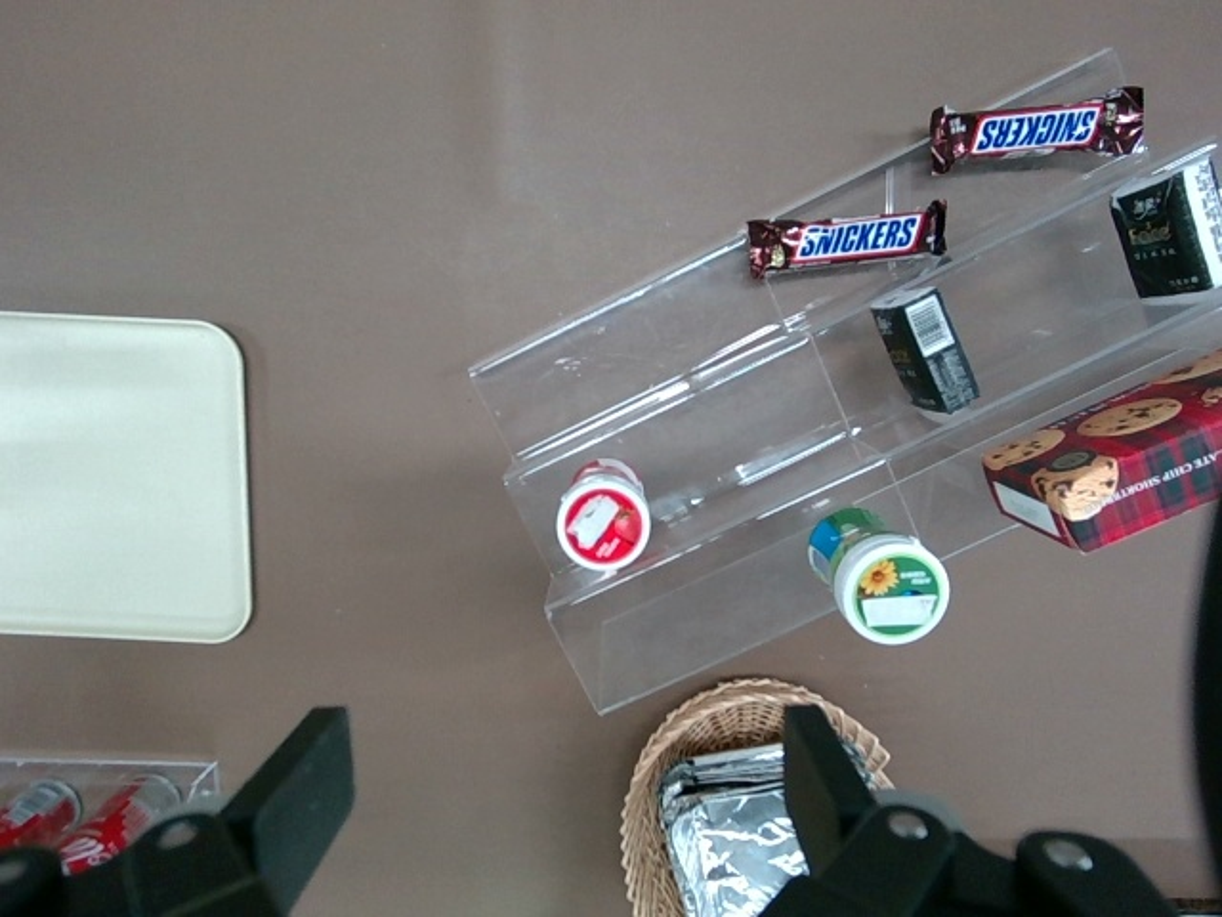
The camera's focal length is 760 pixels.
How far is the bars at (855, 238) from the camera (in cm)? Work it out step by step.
Real size ≈ 12.0 cm
Endpoints: (749, 250), (941, 230)
Apparent size = √((941 - 749)² + (250 - 230)²) = 193 px
Distance = focal length · real size / apparent size = 760 · 12.0 / 193 = 47.3 cm
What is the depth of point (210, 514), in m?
0.588
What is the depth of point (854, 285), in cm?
54.4
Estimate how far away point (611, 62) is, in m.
0.524
